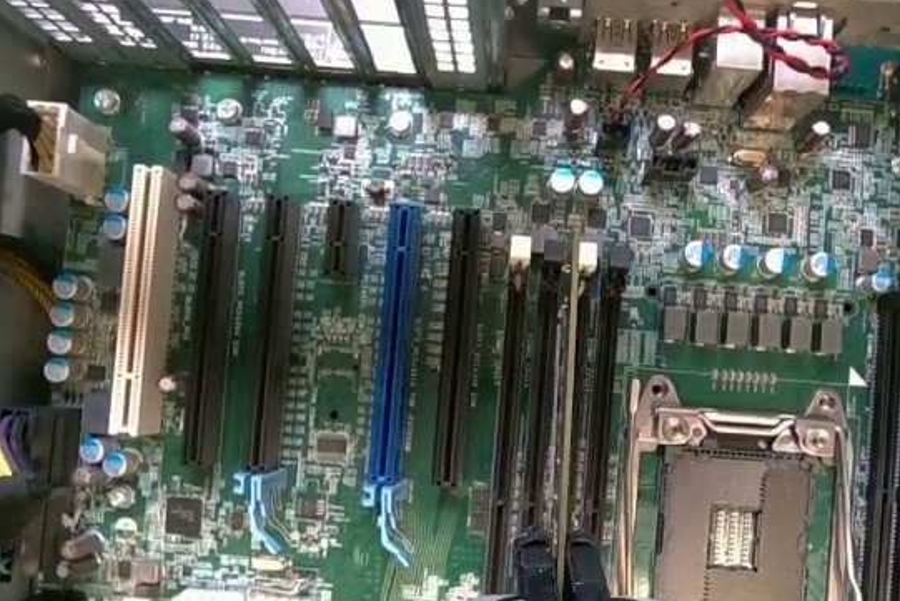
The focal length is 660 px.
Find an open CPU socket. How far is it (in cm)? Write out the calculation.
Pixel: (739, 516)
Opposite edges: (623, 499), (850, 517)
Span in pixels = √((850 - 623)² + (517 - 499)²) = 228 px
True span ≈ 7.5 cm
Depth = focal length × true span / span in pixels = 660 × 7.5 / 228 = 21.7 cm
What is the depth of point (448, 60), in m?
0.200
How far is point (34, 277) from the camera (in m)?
0.207
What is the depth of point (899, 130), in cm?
22.0
